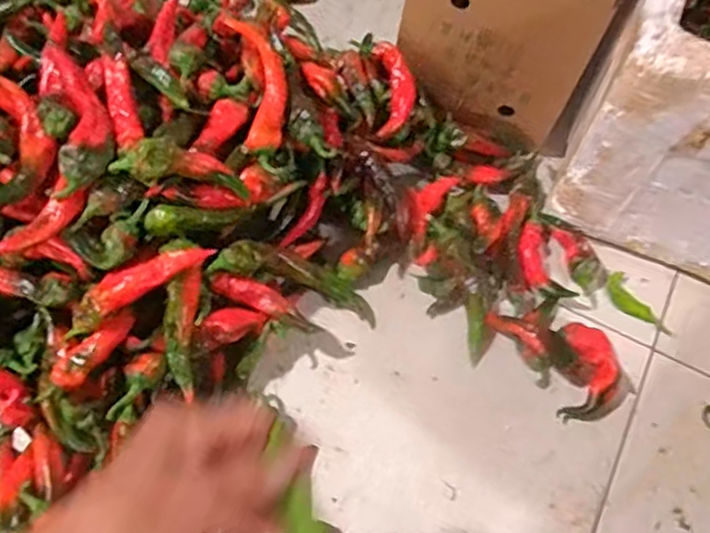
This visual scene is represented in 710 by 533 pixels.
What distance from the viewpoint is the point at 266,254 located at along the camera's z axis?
579mm

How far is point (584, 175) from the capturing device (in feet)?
1.984

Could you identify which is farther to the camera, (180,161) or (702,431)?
(702,431)

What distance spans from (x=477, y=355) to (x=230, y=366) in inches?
8.88

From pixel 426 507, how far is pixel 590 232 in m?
0.309

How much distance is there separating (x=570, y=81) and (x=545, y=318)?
0.230m

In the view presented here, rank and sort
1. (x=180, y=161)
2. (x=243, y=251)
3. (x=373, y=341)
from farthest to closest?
(x=373, y=341) → (x=243, y=251) → (x=180, y=161)

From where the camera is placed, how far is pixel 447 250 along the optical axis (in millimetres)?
618

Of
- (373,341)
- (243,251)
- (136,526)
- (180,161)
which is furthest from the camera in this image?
(373,341)

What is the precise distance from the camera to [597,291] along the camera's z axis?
0.657 metres

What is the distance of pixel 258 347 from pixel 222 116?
20.0cm

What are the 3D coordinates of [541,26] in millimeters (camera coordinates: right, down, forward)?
(170, -219, 608)

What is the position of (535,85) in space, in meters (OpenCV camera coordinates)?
(0.179, -0.180, 0.661)

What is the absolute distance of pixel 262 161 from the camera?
0.556 meters

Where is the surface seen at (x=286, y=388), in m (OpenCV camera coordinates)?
(-0.061, 0.109, 0.596)

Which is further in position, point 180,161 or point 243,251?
point 243,251

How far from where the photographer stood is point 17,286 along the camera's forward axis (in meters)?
0.543

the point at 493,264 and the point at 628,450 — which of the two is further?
the point at 493,264

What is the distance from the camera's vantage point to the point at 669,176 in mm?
569

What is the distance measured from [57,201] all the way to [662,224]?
52.8cm

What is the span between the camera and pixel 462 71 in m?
0.671

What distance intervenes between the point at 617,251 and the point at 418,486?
31.6 cm

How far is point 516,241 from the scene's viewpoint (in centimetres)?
65.6
